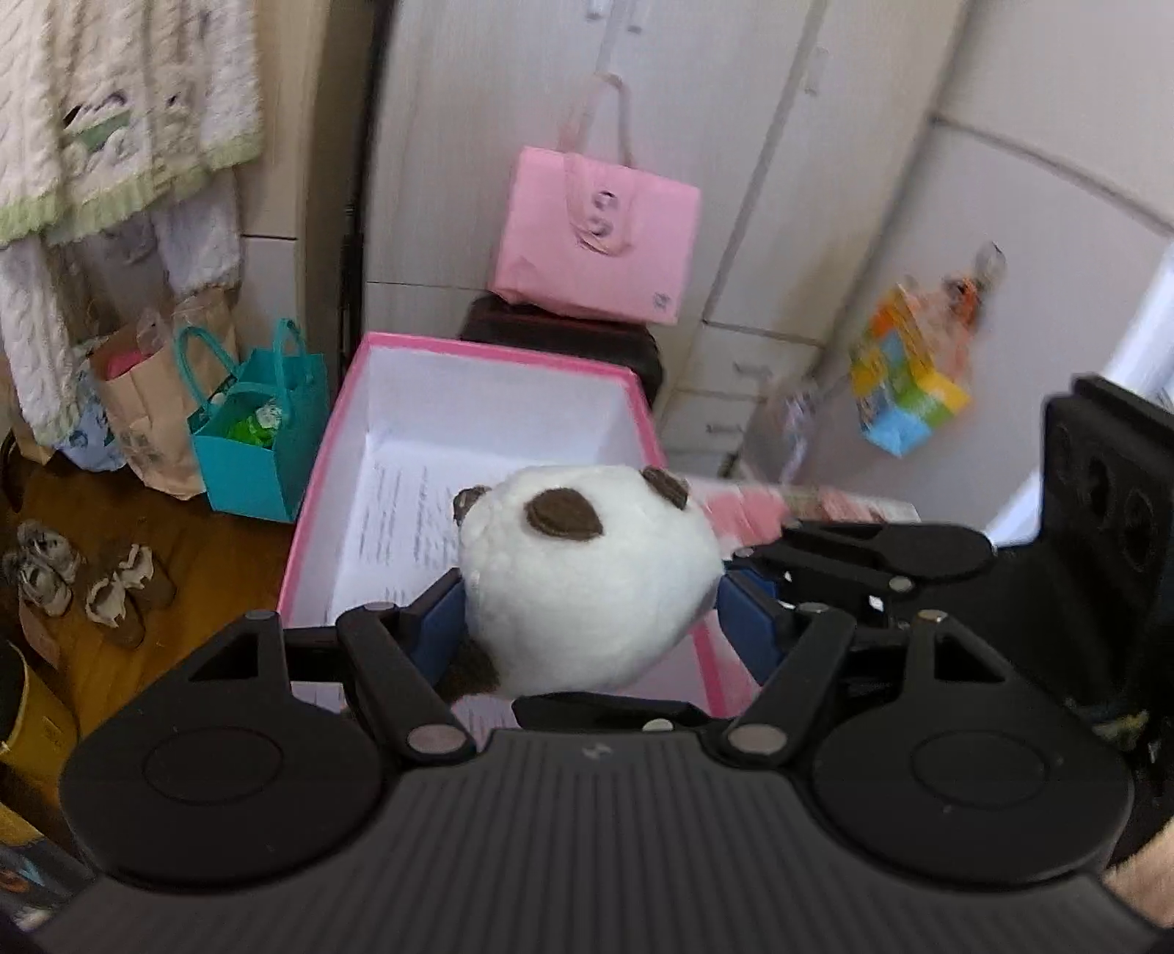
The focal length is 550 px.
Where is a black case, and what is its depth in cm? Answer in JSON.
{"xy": [491, 323], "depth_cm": 86.5}
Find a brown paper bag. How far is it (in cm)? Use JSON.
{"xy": [148, 402], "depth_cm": 70.8}
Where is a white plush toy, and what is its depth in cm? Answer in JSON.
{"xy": [588, 571], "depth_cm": 12.9}
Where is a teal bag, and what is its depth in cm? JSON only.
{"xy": [250, 481], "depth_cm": 79.2}
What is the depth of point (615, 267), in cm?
85.6
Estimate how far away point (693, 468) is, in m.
1.435
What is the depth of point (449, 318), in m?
1.009
